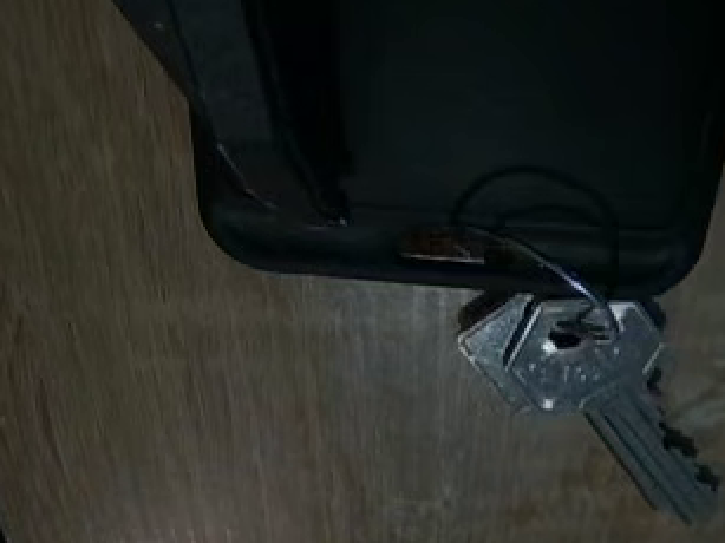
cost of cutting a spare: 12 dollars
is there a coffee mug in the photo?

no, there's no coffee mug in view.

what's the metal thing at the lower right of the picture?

silver keys on a ring

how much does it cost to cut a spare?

cutting a spare costs 12 dollars.

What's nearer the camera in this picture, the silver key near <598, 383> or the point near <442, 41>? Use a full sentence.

Between the silver key near <598, 383> and the point near <442, 41>, the lens is nearest to the point near <442, 41>.

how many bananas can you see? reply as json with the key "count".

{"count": 0}

